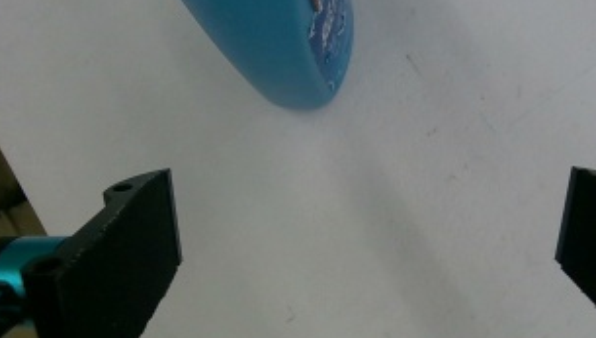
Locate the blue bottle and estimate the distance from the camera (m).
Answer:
(264, 6), 0.123 m

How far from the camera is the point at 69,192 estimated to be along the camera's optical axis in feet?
0.876

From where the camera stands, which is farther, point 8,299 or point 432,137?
point 432,137

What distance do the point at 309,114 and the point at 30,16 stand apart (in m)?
0.196

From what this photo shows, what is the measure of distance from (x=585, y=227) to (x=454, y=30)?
0.583 feet

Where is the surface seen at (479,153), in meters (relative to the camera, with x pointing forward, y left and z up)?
(0.228, -0.100, 0.009)

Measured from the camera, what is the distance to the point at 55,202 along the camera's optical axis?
26.8 cm

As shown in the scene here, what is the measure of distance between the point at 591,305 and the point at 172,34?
282mm

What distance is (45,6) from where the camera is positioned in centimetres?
28.0

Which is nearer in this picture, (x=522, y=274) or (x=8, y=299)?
(x=8, y=299)

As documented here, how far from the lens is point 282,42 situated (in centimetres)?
14.6

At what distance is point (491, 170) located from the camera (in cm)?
22.7

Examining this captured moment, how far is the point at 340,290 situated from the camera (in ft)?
0.774

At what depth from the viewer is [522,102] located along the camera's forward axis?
0.226 meters

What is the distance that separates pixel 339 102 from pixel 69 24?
0.181 m

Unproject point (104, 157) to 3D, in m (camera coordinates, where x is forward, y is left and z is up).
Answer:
(0.265, 0.117, 0.007)

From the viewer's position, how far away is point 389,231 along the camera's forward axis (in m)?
0.234

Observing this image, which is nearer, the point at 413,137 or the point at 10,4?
the point at 413,137
